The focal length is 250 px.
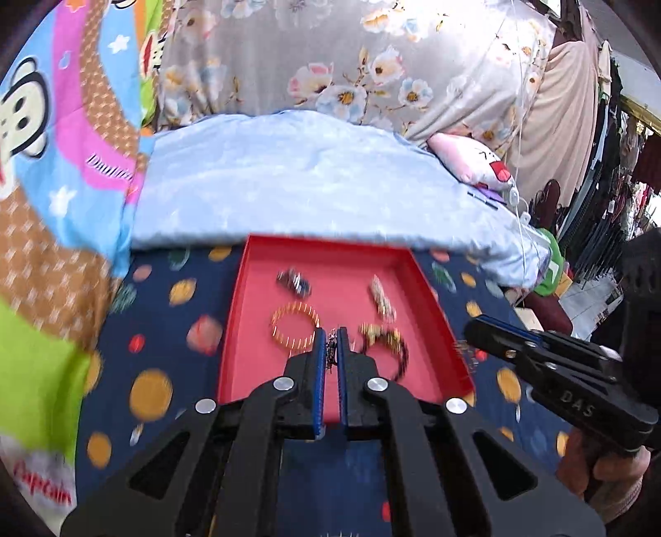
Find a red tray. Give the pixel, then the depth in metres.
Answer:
[234,318], 0.241 metres

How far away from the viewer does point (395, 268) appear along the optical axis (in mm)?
399

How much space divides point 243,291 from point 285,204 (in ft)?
0.634

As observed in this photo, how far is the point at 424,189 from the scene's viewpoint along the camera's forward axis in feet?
2.250

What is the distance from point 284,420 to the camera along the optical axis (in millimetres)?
67

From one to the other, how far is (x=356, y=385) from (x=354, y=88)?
44.96 inches

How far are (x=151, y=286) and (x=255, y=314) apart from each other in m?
0.159

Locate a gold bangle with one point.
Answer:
(276,333)

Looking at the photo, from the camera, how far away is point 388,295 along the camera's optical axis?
36.2 cm

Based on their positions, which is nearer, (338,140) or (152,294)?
(152,294)

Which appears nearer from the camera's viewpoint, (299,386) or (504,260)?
(299,386)

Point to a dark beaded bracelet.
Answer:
(399, 345)

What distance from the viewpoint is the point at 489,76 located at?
762mm

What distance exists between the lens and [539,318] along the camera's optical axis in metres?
0.864

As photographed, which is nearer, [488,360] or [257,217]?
[488,360]

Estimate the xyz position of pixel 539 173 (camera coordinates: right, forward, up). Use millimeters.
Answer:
(1147, 968, 518)

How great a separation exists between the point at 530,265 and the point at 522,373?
0.716 metres

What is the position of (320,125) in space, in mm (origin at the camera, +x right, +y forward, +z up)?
(-41, 923, 583)

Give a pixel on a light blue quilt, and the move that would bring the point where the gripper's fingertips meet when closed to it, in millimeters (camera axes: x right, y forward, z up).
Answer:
[298, 178], offset (-71, 400, 232)

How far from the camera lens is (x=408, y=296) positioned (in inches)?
14.19

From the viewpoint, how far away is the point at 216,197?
1.322 feet

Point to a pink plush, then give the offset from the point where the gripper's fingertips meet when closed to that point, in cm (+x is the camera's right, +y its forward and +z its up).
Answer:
(475, 161), offset (61.6, 75.4, 48.7)
